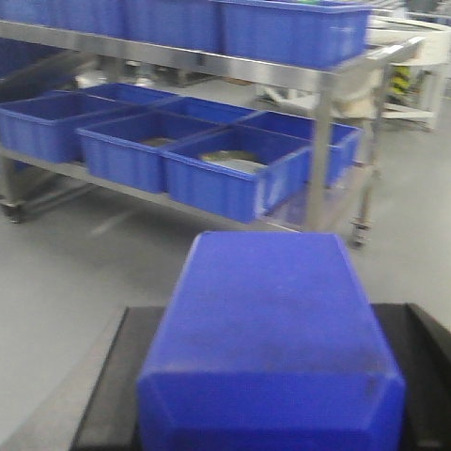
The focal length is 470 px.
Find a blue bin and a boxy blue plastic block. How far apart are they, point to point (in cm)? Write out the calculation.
Blue bin: at (318, 35), depth ~ 108.6 cm
Boxy blue plastic block: at (270, 357), depth ~ 7.5 cm
Offset across the image ~ 44.3 cm
Depth offset = 108.6 - 7.5 = 101.1 cm
Straight-line distance = sqrt(offset across the image**2 + depth offset**2) = sqrt(44.3**2 + 101.1**2) = 110.4 cm
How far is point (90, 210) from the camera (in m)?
2.31
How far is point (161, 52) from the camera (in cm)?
130.1
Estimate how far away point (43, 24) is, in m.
1.53
